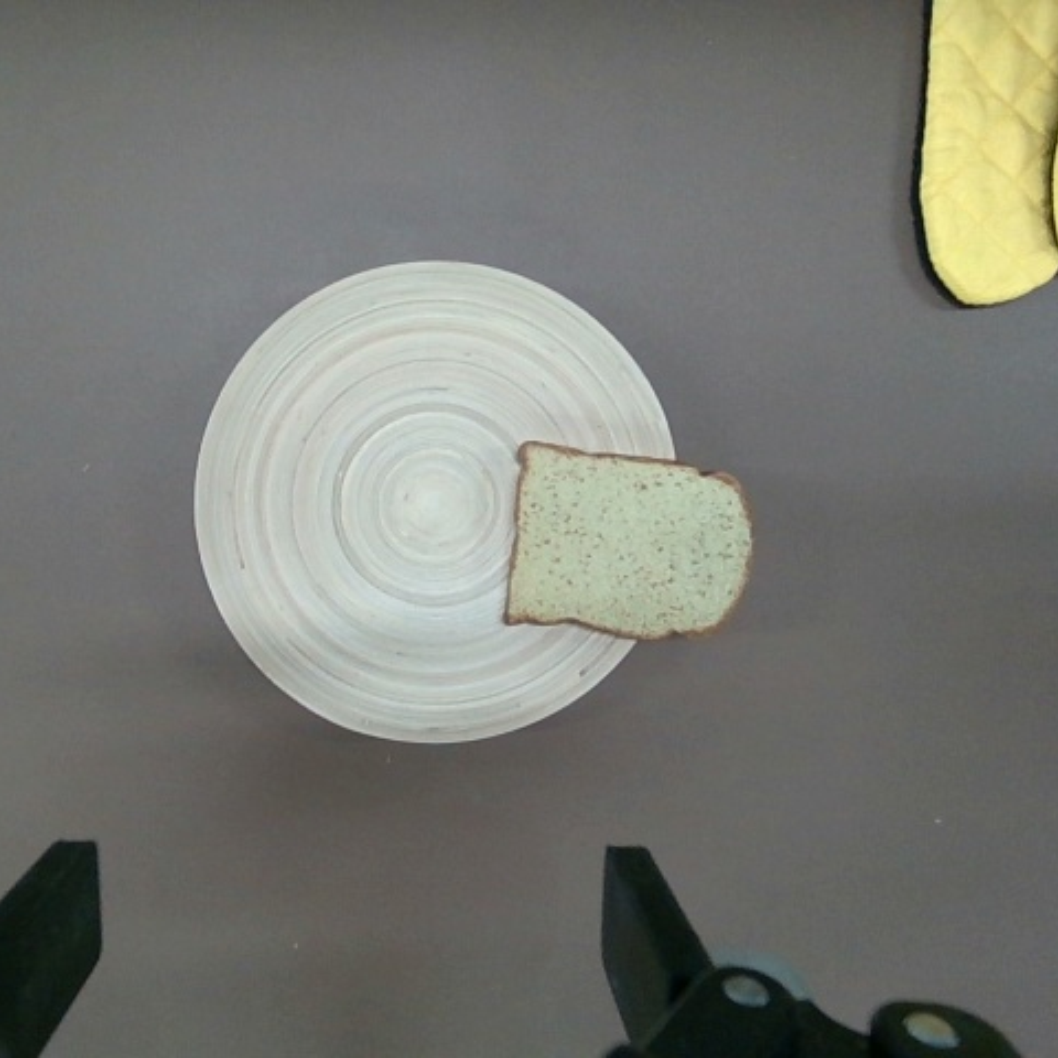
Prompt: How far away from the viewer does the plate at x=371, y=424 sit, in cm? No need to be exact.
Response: 55 cm

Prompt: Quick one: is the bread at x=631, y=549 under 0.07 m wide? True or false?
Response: false

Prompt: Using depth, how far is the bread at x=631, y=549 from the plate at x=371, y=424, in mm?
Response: 180 mm

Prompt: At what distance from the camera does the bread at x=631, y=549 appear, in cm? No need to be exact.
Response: 52 cm

